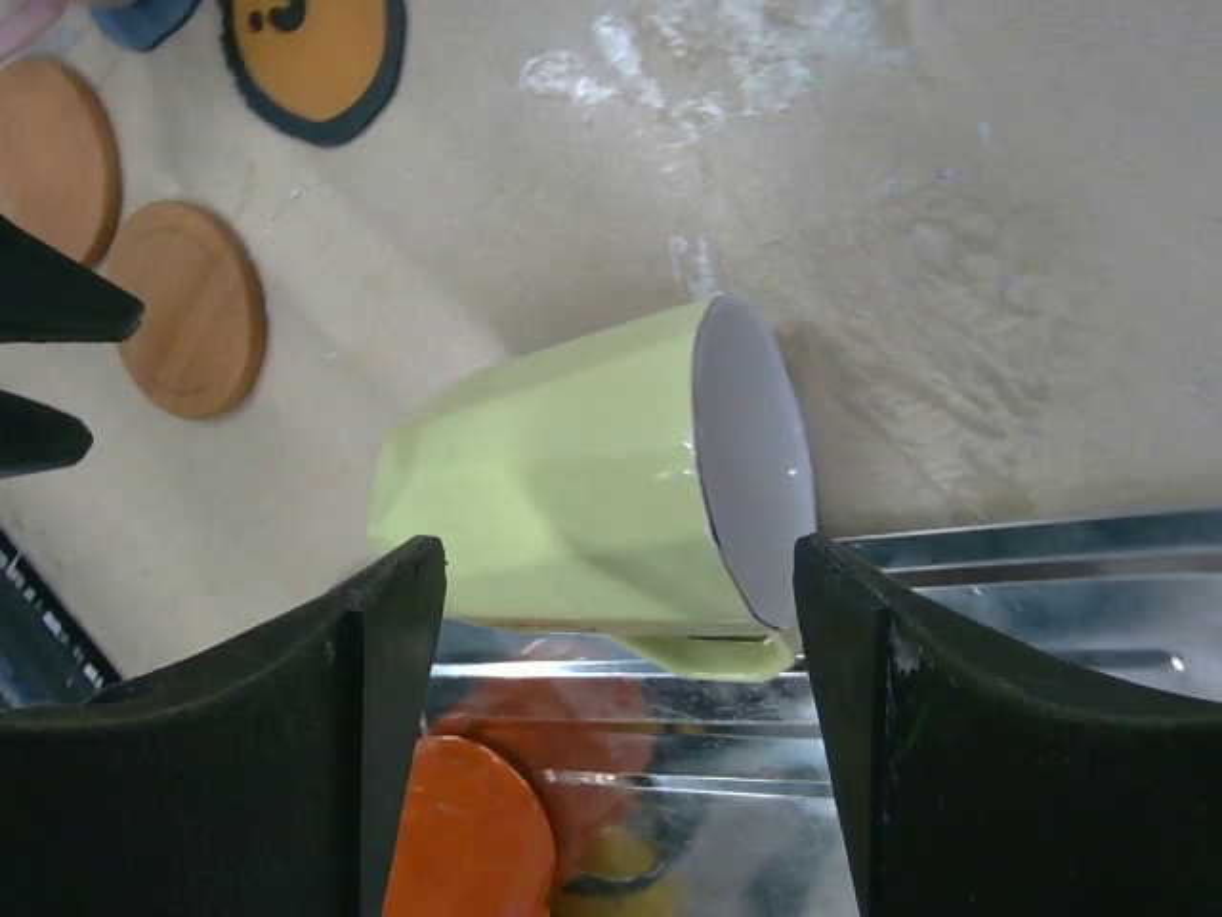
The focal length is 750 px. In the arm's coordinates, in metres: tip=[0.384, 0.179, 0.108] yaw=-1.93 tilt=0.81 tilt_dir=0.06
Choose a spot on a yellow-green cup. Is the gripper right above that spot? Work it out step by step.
Yellow-green cup: pixel (613, 482)
Where the gripper would land: (636, 536)
Offset right in the picture ≈ -0.005 m
Offset up in the picture ≈ 0.011 m
Picture right, in the arm's axes = (cos(yaw), sin(yaw)) = (cos(-1.93), sin(-1.93)) = (-0.352, -0.936)
Picture up, in the arm's axes = (-sin(yaw), cos(yaw)) = (0.936, -0.352)
Move = offset right · picture right + offset up · picture up = -0.005 · (-0.352, -0.936) + 0.011 · (0.936, -0.352) = (0.012, 0.001) m
Target = tip + move = (0.384, 0.179) + (0.012, 0.001) = (0.396, 0.180) m
Distance to move = √(0.012² + 0.001²) = 0.012 m
Lined up (within 0.02 m)? 0.012 < 0.02, so yes
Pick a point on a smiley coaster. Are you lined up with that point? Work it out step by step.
Smiley coaster: pixel (316, 65)
Where the gripper would land: (636, 536)
Offset right in the picture ≈ -0.157 m
Offset up in the picture ≈ 0.139 m
Picture right, in the arm's axes = (cos(yaw), sin(yaw)) = (cos(-1.93), sin(-1.93)) = (-0.352, -0.936)
Picture up, in the arm's axes = (-sin(yaw), cos(yaw)) = (0.936, -0.352)
Move = offset right · picture right + offset up · picture up = -0.157 · (-0.352, -0.936) + 0.139 · (0.936, -0.352) = (0.185, 0.098) m
Target = tip + move = (0.384, 0.179) + (0.185, 0.098) = (0.569, 0.277) m
Distance to move = √(0.185² + 0.098²) = 0.209 m
Lined up (within 0.02 m)? 0.209 ≥ 0.02, so no
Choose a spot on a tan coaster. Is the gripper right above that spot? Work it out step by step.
Tan coaster: pixel (193, 358)
Where the gripper would land: (636, 536)
Offset right in the picture ≈ -0.234 m
Offset up in the picture ≈ 0.034 m
Picture right, in the arm's axes = (cos(yaw), sin(yaw)) = (cos(-1.93), sin(-1.93)) = (-0.352, -0.936)
Picture up, in the arm's axes = (-sin(yaw), cos(yaw)) = (0.936, -0.352)
Move = offset right · picture right + offset up · picture up = -0.234 · (-0.352, -0.936) + 0.034 · (0.936, -0.352) = (0.114, 0.207) m
Target = tip + move = (0.384, 0.179) + (0.114, 0.207) = (0.498, 0.386) m
Distance to move = √(0.114² + 0.207²) = 0.236 m
Lined up (within 0.02 m)? 0.236 ≥ 0.02, so no
